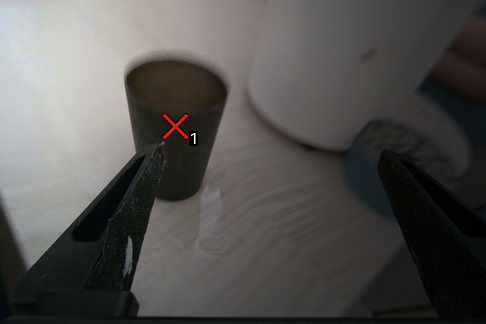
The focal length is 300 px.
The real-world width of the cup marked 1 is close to 70 mm.
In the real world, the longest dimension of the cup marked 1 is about 125 mm.
